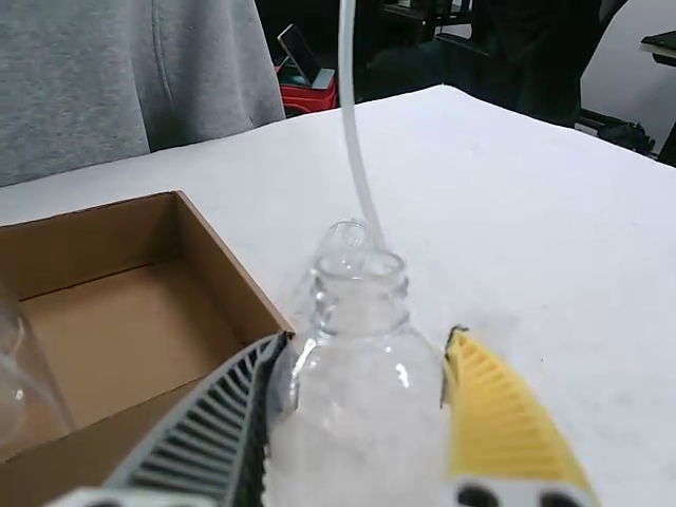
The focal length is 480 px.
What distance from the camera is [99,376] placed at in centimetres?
24.8

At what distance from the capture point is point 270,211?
39.4 centimetres

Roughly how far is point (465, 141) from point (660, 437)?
1.229 feet

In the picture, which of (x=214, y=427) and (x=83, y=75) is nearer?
(x=214, y=427)

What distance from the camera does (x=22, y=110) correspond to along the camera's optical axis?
38.6 centimetres

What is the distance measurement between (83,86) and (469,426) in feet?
1.42

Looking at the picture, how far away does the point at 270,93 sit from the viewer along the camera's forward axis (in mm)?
552

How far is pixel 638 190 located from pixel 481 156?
0.15m

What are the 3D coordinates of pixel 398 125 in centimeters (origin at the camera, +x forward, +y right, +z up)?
(56.9, 7.1, 15.3)

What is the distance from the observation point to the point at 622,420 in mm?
248

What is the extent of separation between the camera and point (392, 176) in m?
0.46

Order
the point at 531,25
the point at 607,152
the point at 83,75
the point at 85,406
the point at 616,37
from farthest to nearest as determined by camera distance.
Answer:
the point at 616,37 > the point at 531,25 > the point at 607,152 > the point at 83,75 > the point at 85,406

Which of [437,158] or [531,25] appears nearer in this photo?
[437,158]

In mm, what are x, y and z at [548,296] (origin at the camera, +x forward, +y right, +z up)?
(327, 143, -29)

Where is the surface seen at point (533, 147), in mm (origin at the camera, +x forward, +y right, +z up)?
(541, 220, 120)

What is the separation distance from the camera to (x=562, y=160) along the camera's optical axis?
0.52 m

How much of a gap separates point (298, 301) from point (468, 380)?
211 mm

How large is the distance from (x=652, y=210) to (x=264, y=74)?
0.42 metres

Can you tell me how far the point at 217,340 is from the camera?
10.78 inches

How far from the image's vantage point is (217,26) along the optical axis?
0.47 metres

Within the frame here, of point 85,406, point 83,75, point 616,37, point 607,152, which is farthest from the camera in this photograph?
point 616,37

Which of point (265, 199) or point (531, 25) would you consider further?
point (531, 25)

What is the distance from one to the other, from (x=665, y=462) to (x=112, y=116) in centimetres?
47.0
